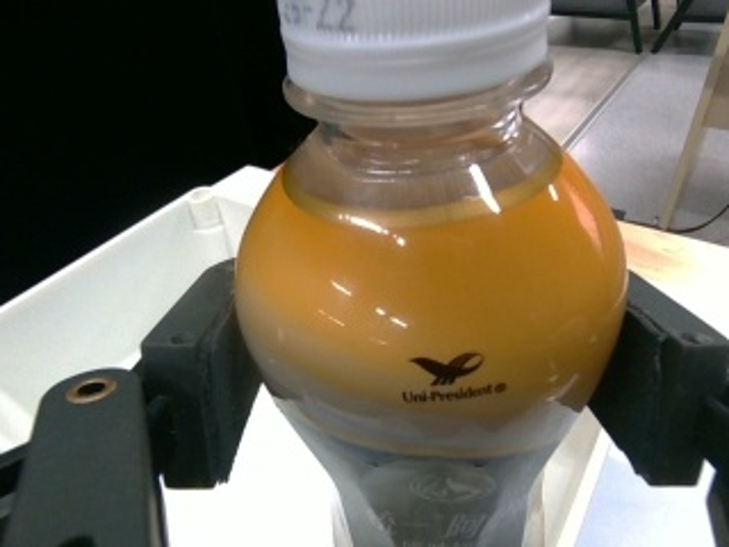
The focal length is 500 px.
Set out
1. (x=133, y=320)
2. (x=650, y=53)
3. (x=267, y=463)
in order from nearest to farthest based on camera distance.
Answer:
(x=267, y=463) → (x=133, y=320) → (x=650, y=53)

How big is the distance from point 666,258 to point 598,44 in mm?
3084

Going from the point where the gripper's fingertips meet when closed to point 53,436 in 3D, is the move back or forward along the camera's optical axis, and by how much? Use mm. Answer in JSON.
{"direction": "back", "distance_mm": 54}

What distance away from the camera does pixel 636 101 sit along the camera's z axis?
2.20 metres

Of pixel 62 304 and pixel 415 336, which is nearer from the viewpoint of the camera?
pixel 415 336

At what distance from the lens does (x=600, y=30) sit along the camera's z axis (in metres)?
3.10

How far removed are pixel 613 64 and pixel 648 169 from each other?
1182mm

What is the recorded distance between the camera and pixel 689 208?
1.51 meters

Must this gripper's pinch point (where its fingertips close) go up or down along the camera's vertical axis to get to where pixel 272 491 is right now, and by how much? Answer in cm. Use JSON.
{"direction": "down", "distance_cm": 10.6}

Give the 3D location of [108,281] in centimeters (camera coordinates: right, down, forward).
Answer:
(-15.7, 0.5, 30.9)

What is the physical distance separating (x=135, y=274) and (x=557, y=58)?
304.3 cm

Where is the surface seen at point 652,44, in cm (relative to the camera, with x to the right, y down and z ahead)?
(164.6, -130.8, 273.4)

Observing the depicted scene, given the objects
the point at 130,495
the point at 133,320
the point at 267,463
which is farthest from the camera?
the point at 133,320

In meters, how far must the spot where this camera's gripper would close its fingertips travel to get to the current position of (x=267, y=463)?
0.20

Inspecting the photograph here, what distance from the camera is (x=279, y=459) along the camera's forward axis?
0.27m

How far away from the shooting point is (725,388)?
6.8 centimetres

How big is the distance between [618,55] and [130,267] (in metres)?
3.12

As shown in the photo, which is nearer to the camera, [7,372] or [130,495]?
[130,495]

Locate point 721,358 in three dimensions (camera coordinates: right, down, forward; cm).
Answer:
(5.0, 1.2, 6.6)

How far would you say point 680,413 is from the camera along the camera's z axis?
0.07 metres

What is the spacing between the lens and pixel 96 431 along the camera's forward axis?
59mm

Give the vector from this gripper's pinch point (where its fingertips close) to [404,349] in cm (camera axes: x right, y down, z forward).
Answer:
(-0.9, 0.2, -5.4)

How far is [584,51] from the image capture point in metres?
2.83

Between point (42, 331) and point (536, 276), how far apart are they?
306mm

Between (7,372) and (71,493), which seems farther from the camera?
(7,372)

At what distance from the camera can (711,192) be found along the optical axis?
1552mm

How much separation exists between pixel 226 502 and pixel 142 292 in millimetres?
148
